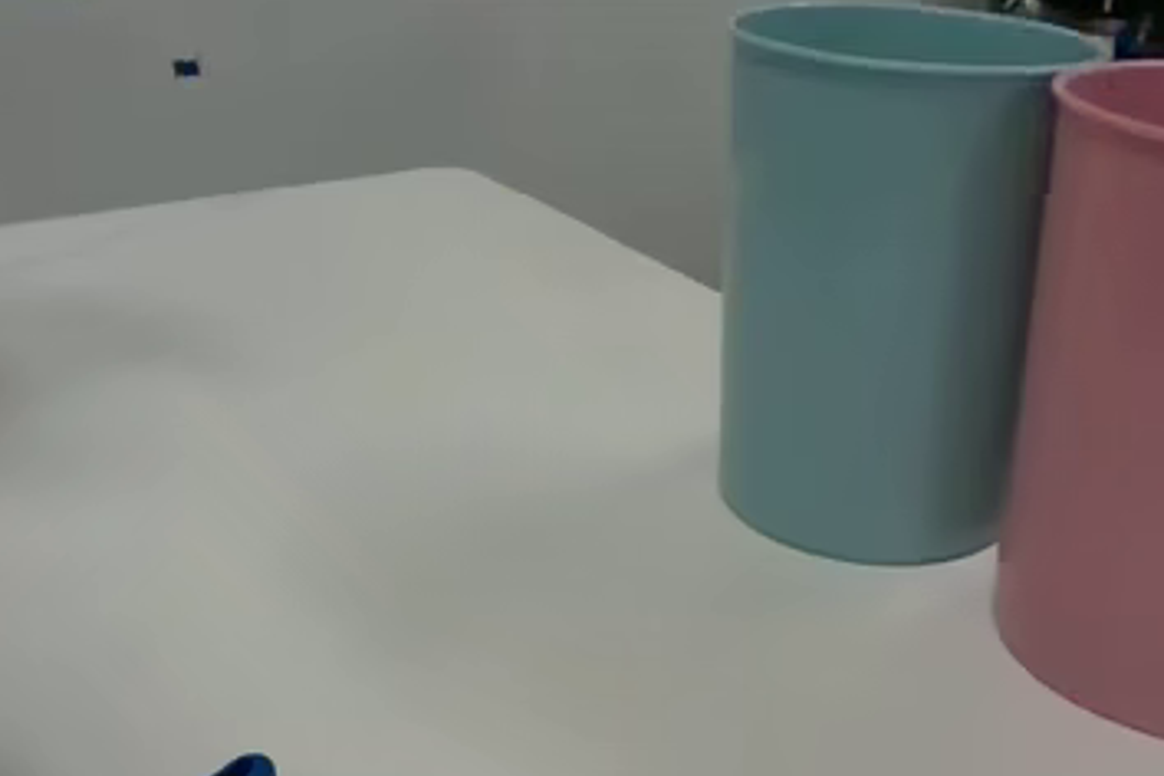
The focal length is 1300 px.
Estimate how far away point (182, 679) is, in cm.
47.7
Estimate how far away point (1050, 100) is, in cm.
49.9
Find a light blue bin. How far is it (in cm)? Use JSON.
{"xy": [879, 261], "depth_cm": 51.8}
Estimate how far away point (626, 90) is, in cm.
183.7
